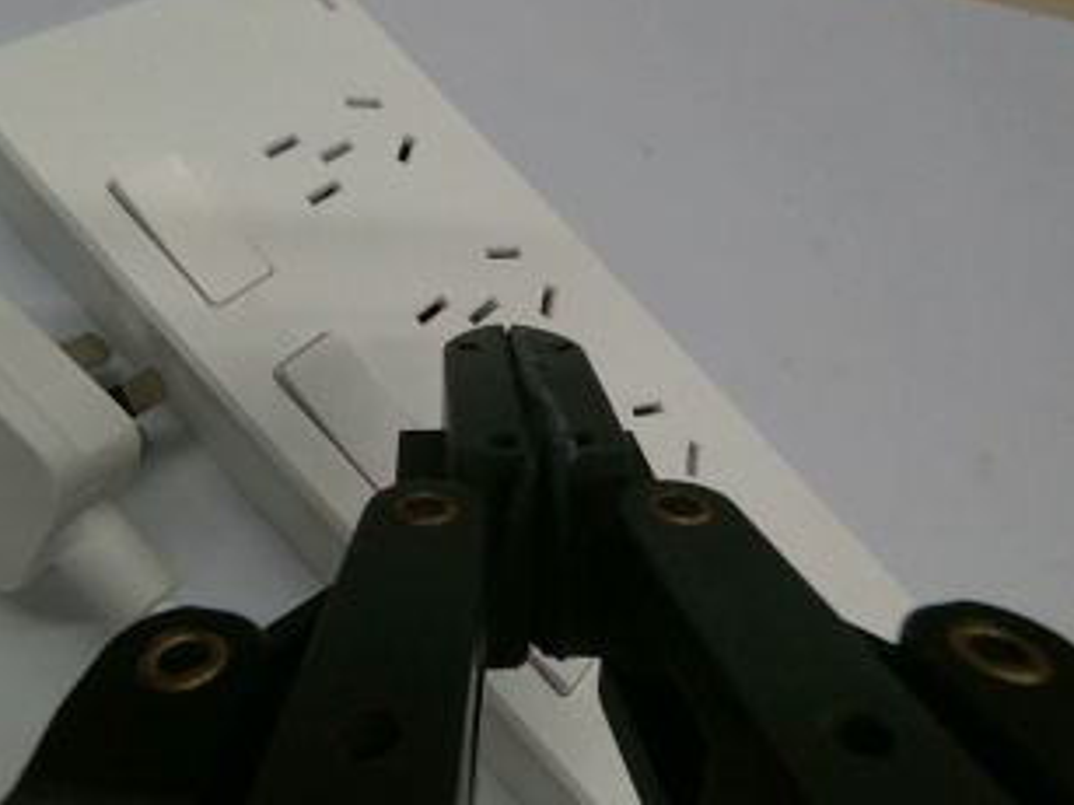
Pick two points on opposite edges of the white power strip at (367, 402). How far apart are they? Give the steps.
True size: about 8.7 cm
Endpoints: (259, 503), (562, 222)
Apparent size = sqrt((562 - 259)^2 + (503 - 222)^2) = 413 px
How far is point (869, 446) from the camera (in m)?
0.212
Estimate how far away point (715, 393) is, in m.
0.163
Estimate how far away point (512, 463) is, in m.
0.080
